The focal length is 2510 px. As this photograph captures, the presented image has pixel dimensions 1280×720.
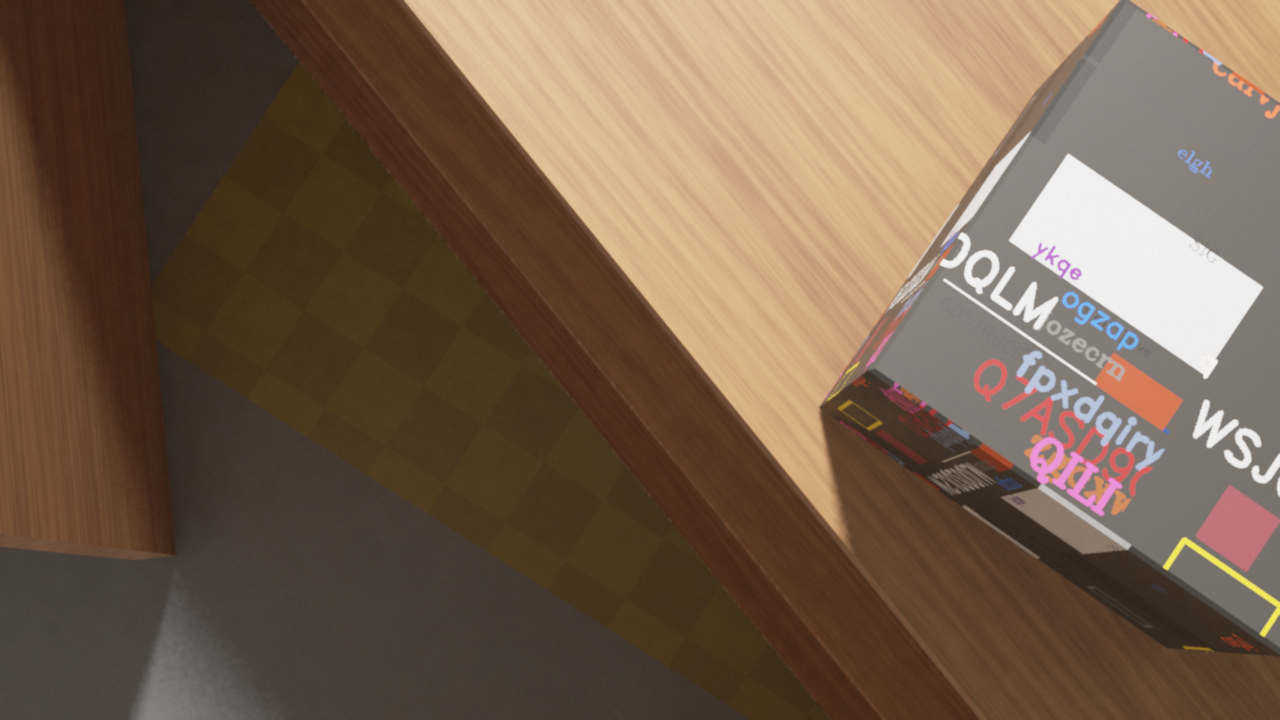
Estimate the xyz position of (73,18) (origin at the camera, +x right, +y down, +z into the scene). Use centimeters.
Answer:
(-17.1, -10.3, 75.7)

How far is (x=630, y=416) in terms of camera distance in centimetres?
84.8

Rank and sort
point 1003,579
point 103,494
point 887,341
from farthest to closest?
point 103,494 > point 1003,579 > point 887,341

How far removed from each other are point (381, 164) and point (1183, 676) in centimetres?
47.1

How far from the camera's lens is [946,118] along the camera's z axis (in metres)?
0.46

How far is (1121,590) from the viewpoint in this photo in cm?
41.9

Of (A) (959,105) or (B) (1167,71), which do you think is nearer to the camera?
(B) (1167,71)

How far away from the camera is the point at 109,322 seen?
2.501ft

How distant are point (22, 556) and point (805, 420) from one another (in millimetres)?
466

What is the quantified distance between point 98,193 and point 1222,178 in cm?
46.2

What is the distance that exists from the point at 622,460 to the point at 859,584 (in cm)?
21.2

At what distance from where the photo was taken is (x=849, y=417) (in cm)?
43.7

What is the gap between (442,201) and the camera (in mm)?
853

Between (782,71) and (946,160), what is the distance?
0.03 m

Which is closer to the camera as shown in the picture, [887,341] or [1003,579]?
[887,341]

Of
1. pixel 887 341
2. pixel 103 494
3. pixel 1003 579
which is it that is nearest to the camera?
pixel 887 341

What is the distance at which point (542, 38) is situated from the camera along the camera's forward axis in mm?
456

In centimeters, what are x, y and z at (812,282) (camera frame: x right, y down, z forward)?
(3.1, -1.4, 45.4)

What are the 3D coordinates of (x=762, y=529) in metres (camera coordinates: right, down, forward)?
(0.032, 0.044, 0.647)

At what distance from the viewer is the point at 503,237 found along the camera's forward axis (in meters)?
0.65

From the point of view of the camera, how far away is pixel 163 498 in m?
0.83

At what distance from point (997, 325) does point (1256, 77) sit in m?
0.11

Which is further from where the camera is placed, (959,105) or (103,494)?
(103,494)
